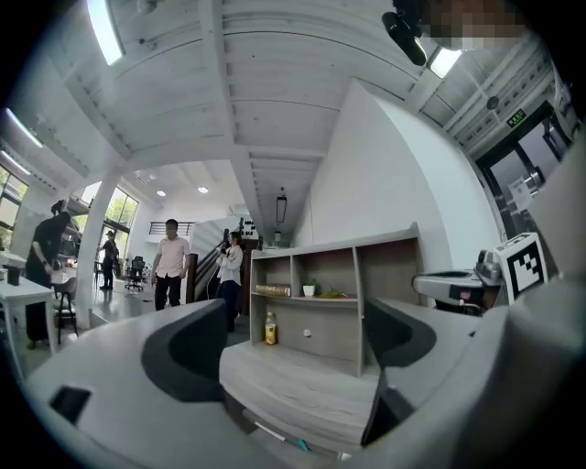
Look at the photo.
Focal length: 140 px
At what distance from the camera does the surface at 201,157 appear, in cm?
About 155.9 cm.

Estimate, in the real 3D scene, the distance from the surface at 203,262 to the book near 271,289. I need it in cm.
About 350.1 cm.

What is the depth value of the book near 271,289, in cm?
About 67.2 cm.

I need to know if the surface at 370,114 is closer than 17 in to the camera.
No.

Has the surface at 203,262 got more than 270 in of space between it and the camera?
No.

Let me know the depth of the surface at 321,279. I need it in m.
About 0.706 m.

